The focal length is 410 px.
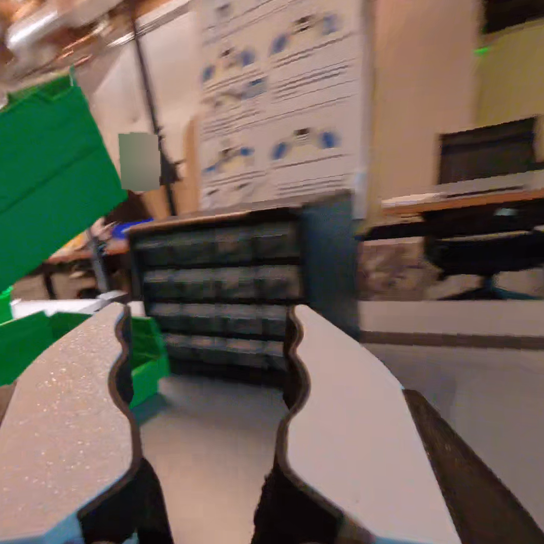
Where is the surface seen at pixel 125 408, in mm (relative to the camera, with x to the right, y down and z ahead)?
(-31, 29, 79)

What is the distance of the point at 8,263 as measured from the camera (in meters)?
0.290

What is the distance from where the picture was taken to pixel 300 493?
6.6cm

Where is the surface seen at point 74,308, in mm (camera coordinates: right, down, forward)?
(-552, 104, 1055)

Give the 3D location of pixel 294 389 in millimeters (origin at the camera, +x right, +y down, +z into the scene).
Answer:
(5, 29, 96)

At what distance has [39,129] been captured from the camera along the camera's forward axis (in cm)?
28.5

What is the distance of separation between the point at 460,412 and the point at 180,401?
307 millimetres

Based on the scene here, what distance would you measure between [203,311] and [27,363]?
0.365 meters

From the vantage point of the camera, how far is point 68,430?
0.071 metres

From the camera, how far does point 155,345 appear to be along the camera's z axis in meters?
0.525

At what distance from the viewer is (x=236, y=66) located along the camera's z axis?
709 mm

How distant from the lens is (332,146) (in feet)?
2.098

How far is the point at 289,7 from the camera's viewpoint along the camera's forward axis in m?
0.669

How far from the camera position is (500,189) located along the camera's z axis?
176.9 cm
